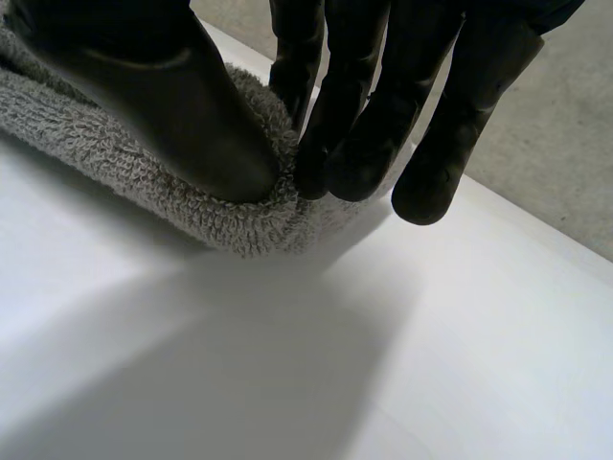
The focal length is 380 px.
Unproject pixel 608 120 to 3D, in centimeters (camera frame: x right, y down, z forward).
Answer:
(40.9, -14.3, 50.0)

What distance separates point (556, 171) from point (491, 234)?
0.659ft

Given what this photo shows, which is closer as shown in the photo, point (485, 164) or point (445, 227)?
point (445, 227)

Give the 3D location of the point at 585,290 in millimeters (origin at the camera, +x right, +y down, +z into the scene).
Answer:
(307, 69, 406)

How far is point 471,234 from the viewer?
0.419 meters

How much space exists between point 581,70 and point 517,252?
11.26 inches

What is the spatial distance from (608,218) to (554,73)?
218mm

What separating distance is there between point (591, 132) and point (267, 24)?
1.872 feet

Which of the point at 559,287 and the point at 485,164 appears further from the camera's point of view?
the point at 485,164

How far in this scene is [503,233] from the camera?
45.5 centimetres

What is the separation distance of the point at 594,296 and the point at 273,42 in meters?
0.652

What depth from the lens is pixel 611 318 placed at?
1.227ft

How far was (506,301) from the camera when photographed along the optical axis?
0.329 metres

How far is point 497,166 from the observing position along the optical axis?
1.900 feet

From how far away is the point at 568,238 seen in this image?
533 millimetres

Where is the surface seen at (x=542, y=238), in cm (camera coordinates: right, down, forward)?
(31.3, 1.5, 48.9)

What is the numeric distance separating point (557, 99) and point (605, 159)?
0.105 metres

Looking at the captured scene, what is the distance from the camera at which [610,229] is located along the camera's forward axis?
1.727 ft

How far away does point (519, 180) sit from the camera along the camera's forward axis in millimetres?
569

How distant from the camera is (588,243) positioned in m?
0.543
